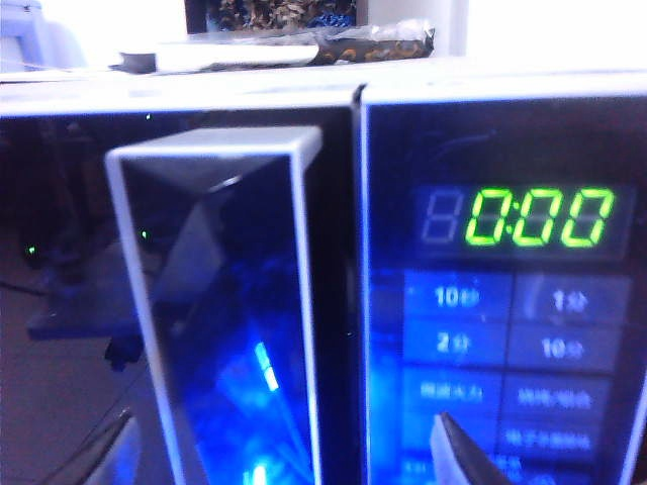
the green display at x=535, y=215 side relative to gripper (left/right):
Right.
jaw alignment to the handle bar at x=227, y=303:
1.3 cm left and 1.8 cm up.
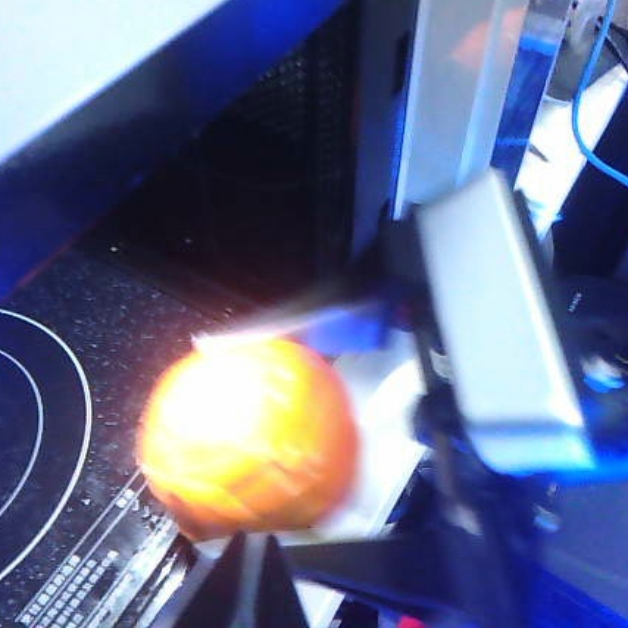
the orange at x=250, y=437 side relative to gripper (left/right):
Left.
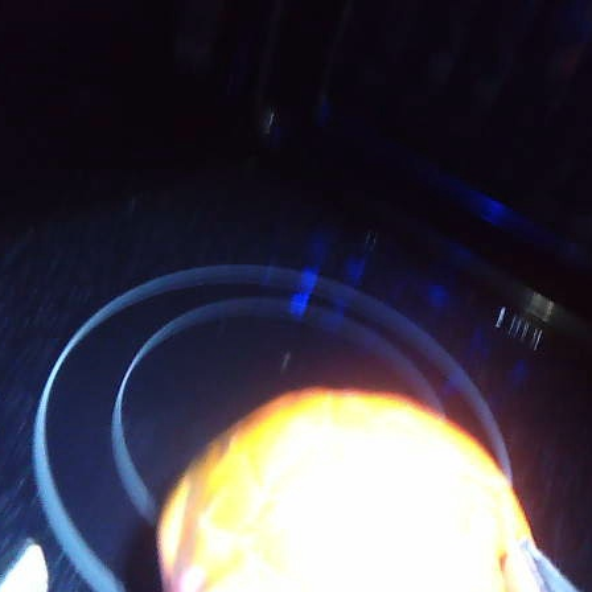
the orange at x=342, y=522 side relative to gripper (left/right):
Right.
